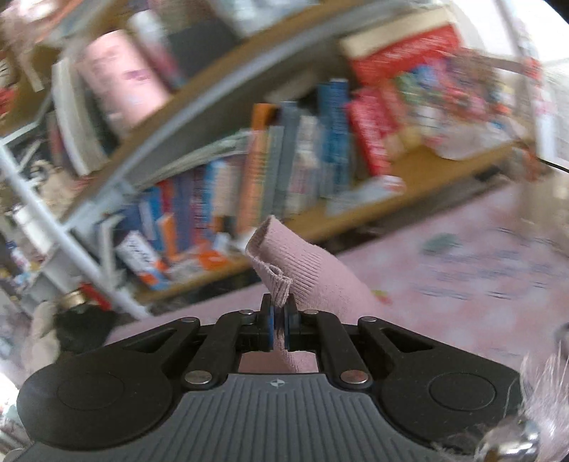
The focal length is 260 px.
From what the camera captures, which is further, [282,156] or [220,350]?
[282,156]

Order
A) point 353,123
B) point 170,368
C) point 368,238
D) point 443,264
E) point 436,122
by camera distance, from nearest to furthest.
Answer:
point 170,368 < point 443,264 < point 436,122 < point 353,123 < point 368,238

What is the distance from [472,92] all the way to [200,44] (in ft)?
1.241

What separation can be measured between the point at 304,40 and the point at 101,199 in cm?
66.2

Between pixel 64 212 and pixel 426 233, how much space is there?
0.690 meters

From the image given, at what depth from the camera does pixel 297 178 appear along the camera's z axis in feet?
1.440

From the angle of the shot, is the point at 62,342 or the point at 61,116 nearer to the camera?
the point at 61,116

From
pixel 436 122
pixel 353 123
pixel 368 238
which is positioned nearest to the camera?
pixel 436 122

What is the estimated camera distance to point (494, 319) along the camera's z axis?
18.7cm

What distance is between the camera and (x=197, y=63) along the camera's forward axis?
0.910 feet

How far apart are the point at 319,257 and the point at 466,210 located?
287 millimetres

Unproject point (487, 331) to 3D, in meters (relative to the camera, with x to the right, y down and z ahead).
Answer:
(0.207, 0.093, 0.185)

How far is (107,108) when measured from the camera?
12.31 inches

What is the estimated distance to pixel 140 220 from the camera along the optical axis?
0.531m

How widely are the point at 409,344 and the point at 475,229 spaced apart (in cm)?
30.6

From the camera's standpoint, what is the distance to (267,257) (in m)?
0.162

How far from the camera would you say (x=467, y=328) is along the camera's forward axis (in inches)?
7.94

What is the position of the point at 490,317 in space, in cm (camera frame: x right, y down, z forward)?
(21.7, 8.1, 19.1)

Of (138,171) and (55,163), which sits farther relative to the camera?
(138,171)

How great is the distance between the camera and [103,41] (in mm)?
246

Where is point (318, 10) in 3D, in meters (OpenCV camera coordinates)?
(0.051, -0.260, 0.221)

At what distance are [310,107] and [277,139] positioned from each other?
0.247 feet

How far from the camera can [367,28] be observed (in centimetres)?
27.3
